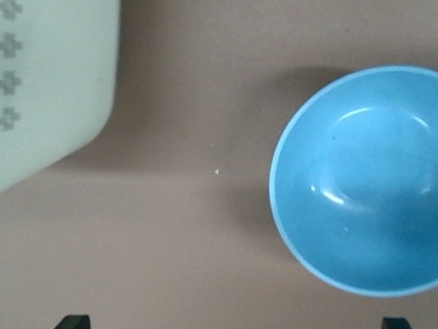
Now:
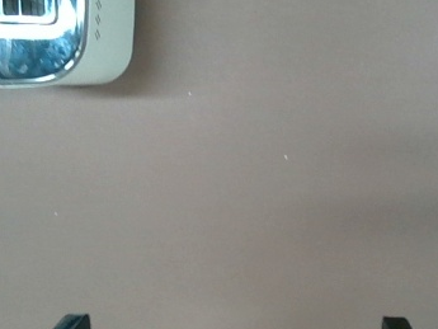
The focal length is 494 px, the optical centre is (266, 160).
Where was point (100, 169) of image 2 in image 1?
[61, 287]
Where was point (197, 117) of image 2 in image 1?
[231, 212]
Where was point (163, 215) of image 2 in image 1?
out of view
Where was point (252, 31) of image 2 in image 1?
[341, 64]
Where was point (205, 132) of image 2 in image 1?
[243, 238]
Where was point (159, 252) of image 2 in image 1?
out of view
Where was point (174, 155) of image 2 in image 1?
[188, 272]
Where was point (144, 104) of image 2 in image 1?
[137, 185]
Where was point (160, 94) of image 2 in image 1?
[167, 170]
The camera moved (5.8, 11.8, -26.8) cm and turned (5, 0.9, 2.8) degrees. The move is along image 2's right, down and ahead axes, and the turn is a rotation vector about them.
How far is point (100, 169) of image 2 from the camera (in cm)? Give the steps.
Match in image 1: (61, 287)
Lens distortion: small
Corrected for the turn = (61, 287) rotated by (-5, -0.9, -2.8) degrees = (54, 346)
Parallax in y = 346 − 169 = 177 px
Pixels from centre = 346 − 160 = 186 px
Depth = (focal length × move down − pixels from centre × move ahead) ÷ parallax = (494 × 11.8 − 186 × (-26.8)) ÷ 177 = (5829.2 − (-4984.8)) ÷ 177 = 10814 ÷ 177 = 61.1 cm
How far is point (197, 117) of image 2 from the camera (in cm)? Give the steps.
Match in image 1: (231, 212)
Lens distortion: small
Corrected for the turn = (231, 212) rotated by (-5, -0.9, -2.8) degrees = (226, 258)
Parallax in y = 258 − 117 = 141 px
Pixels from centre = 258 − 160 = 98 px
Depth = (focal length × move down − pixels from centre × move ahead) ÷ parallax = (494 × 11.8 − 98 × (-26.8)) ÷ 141 = (5829.2 − (-2626.4)) ÷ 141 = 8455.6 ÷ 141 = 60.0 cm
